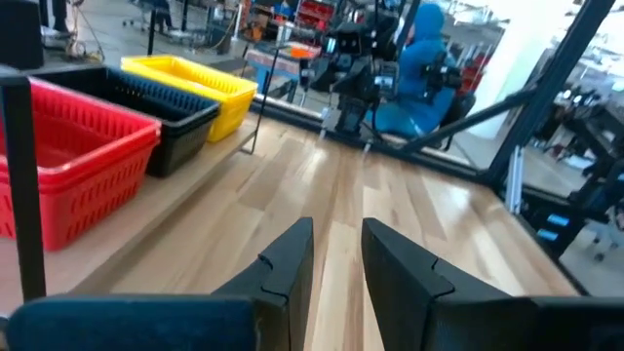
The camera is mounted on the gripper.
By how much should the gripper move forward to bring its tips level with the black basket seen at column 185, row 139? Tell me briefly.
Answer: About 21.5 cm along the axis.
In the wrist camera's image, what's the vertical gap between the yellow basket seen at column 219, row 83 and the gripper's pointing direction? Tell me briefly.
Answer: Nudge it 2.7 cm up.
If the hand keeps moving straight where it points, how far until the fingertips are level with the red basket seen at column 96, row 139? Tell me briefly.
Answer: 17.2 cm from the fingertips.
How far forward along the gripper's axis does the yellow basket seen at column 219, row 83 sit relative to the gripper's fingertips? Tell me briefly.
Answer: Still 41.5 cm.
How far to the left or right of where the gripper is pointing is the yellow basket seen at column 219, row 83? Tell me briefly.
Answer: That's 15.9 cm to the left.
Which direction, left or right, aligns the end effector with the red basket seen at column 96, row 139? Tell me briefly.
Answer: Easy: left.
